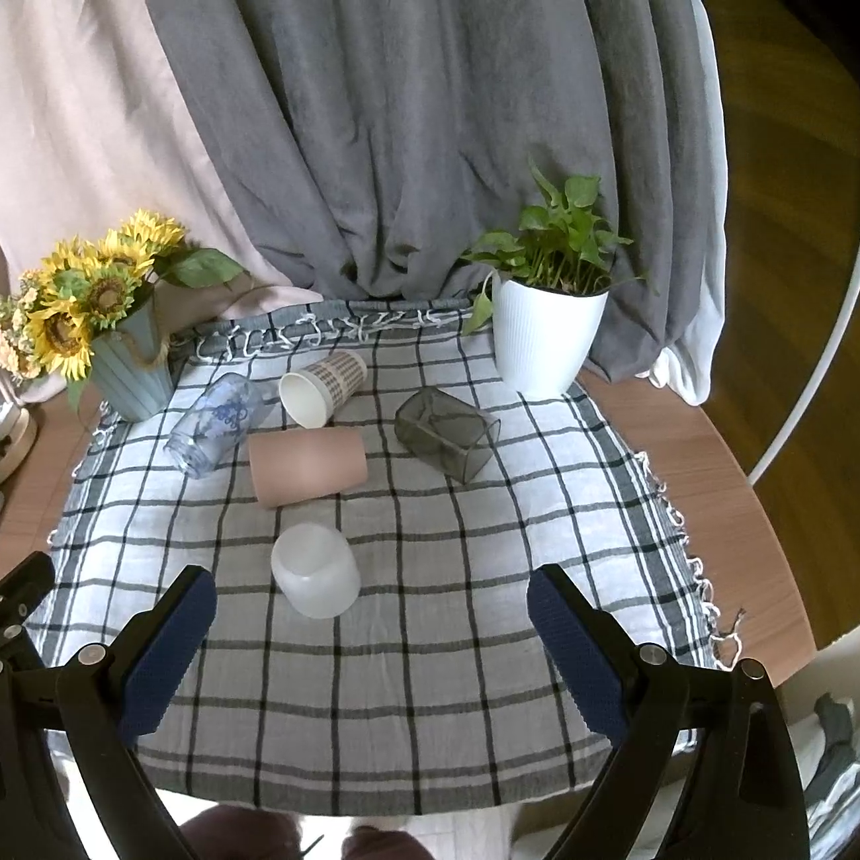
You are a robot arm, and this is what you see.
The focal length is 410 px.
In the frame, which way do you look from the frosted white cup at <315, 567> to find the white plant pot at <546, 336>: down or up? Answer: up
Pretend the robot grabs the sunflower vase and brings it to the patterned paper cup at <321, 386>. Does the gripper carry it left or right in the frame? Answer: right
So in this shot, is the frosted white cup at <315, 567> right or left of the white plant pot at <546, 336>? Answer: left
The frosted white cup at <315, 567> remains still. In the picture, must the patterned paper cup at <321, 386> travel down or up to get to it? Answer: down
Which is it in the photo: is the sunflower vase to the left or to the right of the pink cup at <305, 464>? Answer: left
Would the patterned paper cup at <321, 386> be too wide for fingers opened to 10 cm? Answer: no
